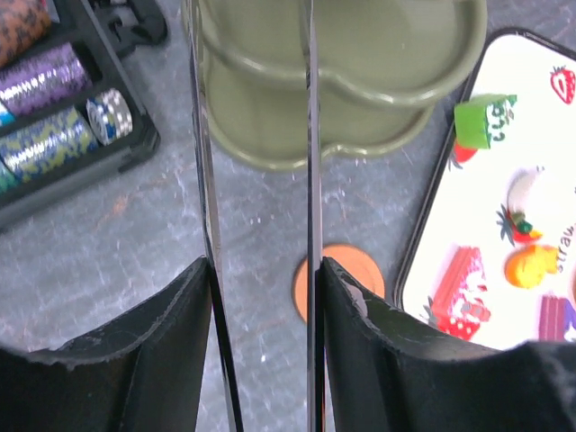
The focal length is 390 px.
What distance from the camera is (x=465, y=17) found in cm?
28.2

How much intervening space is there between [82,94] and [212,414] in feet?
1.005

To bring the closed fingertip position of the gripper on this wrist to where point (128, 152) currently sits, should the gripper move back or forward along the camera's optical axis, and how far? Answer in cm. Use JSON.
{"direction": "forward", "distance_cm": 17.3}

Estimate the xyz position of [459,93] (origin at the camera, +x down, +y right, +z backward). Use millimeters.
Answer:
(-133, 185, -429)

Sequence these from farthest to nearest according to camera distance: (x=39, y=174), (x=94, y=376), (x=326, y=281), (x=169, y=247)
(x=169, y=247) → (x=39, y=174) → (x=326, y=281) → (x=94, y=376)

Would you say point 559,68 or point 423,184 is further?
point 559,68

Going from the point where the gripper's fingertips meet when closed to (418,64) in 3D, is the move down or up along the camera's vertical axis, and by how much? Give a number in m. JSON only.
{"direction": "up", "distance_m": 0.125}

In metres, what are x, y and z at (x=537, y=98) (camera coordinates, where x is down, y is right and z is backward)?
(-0.129, 0.275, -0.439)

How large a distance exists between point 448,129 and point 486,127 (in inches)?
1.82

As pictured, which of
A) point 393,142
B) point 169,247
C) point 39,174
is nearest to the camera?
point 39,174

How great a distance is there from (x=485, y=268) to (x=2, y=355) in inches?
17.29

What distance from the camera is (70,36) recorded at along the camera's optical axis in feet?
1.060

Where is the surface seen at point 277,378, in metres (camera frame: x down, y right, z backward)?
(0.154, -0.010, -0.367)

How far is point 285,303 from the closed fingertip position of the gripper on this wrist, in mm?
237

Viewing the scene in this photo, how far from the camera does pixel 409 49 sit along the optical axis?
0.276 m

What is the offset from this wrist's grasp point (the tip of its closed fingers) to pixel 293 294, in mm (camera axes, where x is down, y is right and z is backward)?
(57, 14, -227)

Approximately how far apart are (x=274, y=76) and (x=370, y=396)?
22.6 centimetres

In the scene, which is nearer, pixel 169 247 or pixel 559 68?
pixel 169 247

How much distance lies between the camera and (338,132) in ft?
1.307

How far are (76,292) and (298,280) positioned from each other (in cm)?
20.8

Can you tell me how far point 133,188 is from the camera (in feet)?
1.207

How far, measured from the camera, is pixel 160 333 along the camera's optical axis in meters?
0.078

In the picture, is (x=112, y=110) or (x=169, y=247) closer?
(x=112, y=110)

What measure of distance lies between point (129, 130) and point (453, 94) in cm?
33.5

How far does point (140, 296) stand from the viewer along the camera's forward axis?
35.8 centimetres

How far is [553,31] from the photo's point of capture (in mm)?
457

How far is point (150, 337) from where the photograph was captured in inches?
2.93
